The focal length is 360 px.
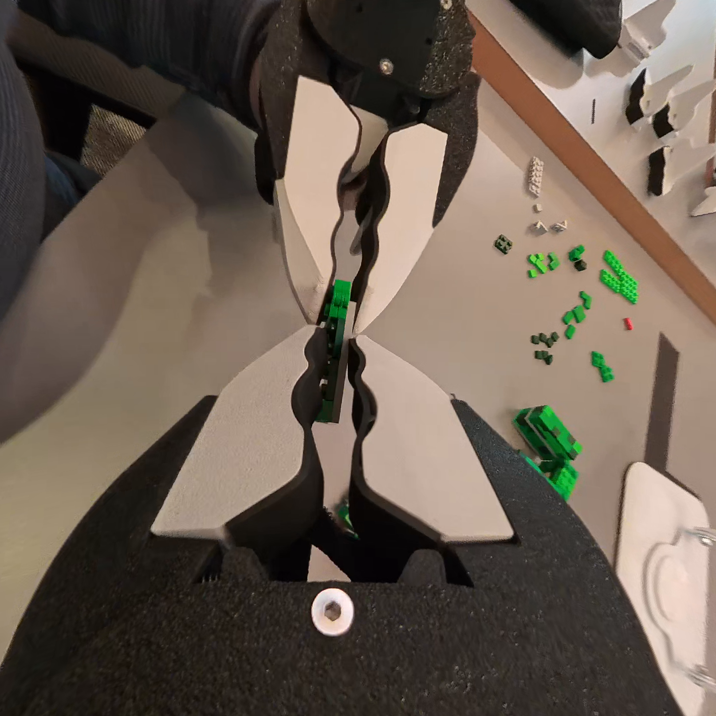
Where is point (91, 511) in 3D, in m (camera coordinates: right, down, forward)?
(-0.050, 0.028, 0.063)

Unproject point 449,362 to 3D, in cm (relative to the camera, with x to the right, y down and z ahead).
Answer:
(7.8, 0.4, 31.6)

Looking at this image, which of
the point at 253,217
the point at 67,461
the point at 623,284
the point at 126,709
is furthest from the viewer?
the point at 623,284

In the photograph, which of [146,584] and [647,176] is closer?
[146,584]

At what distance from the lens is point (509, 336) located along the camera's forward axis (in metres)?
0.36

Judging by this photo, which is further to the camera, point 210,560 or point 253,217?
point 253,217

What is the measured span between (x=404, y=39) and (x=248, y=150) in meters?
0.15

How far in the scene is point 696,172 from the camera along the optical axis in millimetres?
565

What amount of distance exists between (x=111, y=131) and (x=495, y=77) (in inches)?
35.49

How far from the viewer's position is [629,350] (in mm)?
453

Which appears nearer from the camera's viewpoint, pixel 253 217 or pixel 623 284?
pixel 253 217

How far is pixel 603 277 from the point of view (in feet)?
1.47

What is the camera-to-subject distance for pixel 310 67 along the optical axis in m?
0.14

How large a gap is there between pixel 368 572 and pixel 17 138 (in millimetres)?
296

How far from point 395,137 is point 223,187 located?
148 millimetres

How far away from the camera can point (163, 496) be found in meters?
0.07

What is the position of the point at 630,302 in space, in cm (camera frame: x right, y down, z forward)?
(33.9, -6.9, 47.3)

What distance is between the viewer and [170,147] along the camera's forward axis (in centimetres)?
23.3

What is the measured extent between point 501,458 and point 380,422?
0.03 m

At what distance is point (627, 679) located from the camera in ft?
0.16

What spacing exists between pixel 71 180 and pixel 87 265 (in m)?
0.14

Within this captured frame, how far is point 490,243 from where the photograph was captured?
369mm

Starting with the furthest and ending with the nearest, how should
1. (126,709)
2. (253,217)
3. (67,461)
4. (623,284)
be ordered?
(623,284)
(253,217)
(67,461)
(126,709)
